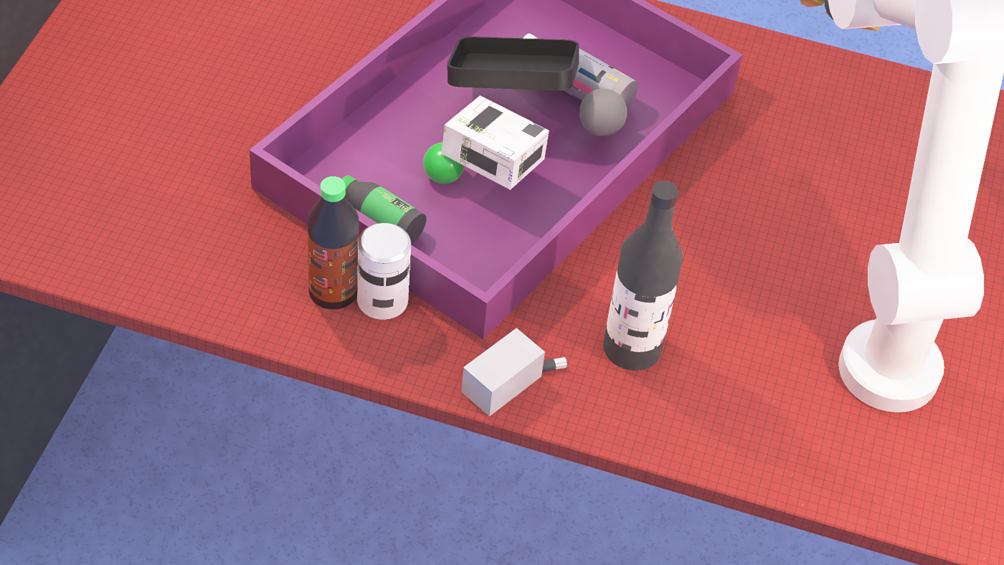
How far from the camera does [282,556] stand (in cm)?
298.9

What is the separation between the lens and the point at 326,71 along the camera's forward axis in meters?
2.589

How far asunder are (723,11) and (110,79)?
175.7 cm

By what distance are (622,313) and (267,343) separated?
0.451 meters

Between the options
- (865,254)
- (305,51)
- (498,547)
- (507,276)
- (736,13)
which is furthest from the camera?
(736,13)

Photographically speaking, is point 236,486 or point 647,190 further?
point 236,486

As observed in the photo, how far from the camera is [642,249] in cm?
213.0

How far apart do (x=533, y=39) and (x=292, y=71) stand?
352 mm

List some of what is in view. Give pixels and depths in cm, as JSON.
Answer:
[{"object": "box", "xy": [495, 142], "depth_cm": 236.7}, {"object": "tray", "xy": [513, 63], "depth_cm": 252.2}]

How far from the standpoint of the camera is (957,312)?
214.5cm

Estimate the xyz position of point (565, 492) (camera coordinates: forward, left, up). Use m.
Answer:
(3.108, -0.110, -0.366)

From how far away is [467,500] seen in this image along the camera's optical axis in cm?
308.4

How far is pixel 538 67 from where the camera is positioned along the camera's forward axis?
2507 mm

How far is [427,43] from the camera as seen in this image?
2612mm

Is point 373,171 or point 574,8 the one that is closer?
point 373,171

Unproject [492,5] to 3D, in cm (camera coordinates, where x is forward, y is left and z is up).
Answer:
(270.0, 1.5, 41.8)

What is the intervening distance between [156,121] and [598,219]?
0.634m

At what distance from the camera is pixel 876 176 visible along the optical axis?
2.534 meters
